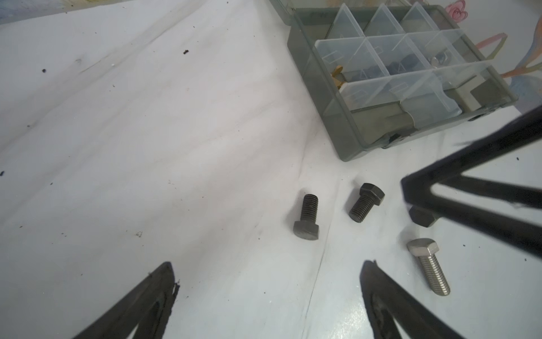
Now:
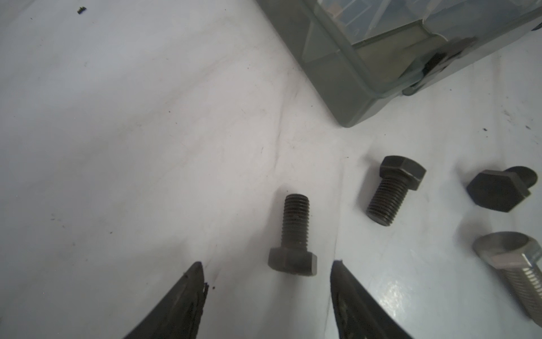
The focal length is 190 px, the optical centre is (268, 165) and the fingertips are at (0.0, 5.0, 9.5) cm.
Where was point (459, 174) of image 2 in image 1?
[406, 202]
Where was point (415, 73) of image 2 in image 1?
[384, 141]
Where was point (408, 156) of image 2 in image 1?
[377, 185]
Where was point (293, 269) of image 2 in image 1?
[308, 232]
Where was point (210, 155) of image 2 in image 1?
[261, 162]
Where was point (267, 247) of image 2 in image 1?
[292, 221]
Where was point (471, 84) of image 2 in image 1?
[424, 148]
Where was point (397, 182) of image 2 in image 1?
[368, 198]
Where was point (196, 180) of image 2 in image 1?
[252, 176]
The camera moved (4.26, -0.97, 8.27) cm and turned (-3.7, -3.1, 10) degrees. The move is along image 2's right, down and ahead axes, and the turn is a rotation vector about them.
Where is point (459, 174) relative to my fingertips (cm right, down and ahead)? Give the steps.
Same point in image 1: (406, 202)
Lens distortion: small
With the camera's turn undone = (406, 202) rotated by (3.7, 3.1, -10) degrees = (425, 165)
Disparity in x = 425 - 459 = -34 px
Pixels from centre = 425 - 268 = 157 px
Depth = (focal length * move right - pixels from centre * move ahead) / disparity = (190 * 4.26 - 157 * 8.27) / (-34) = (809.4 - 1298.39) / (-34) = -488.99 / (-34) = 14.4 cm
Right of the camera = (x - centre x) * depth / focal length = (459 - 268) * 14.4 / 190 = 14.5 cm
Down from the camera = (y - centre y) * depth / focal length = (174 - 165) * 14.4 / 190 = 0.7 cm
From the fingertips = (right, down, depth) - fingertips = (14.5, 0.7, 14.4) - (0.0, 5.0, 9.5) = (14.5, -4.3, 4.9) cm
If I closed now, would that point be between the fingertips? no
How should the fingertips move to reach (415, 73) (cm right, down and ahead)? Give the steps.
Same point in image 1: (384, 141)
Lens distortion: small, but non-square pixels can throw off triangulation
Estimated depth: about 10.6 cm
Right of the camera: about 8.2 cm
Down from the camera: about -4.8 cm
From the fingertips = (right, down, depth) - fingertips = (8.2, -4.8, 10.6) - (0.0, 5.0, 9.5) = (8.2, -9.8, 1.1) cm
If I closed now, would that point be between the fingertips? no
